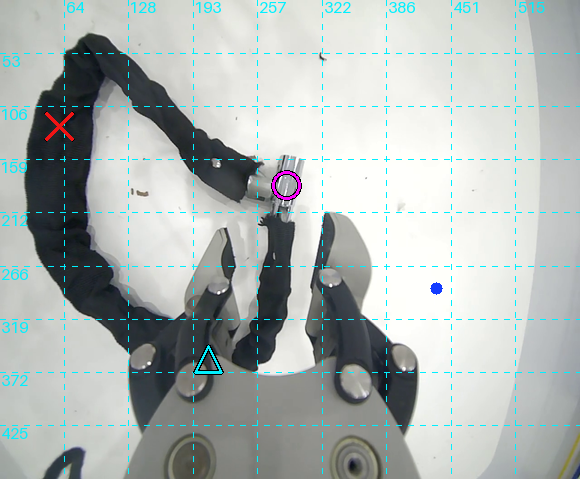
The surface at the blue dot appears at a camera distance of 0.212 m.
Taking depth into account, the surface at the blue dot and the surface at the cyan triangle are 0.237 m apart.
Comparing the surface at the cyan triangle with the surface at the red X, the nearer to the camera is the surface at the cyan triangle.
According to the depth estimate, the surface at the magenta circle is 0.155 m from the camera.
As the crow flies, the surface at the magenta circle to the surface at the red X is 0.144 m.
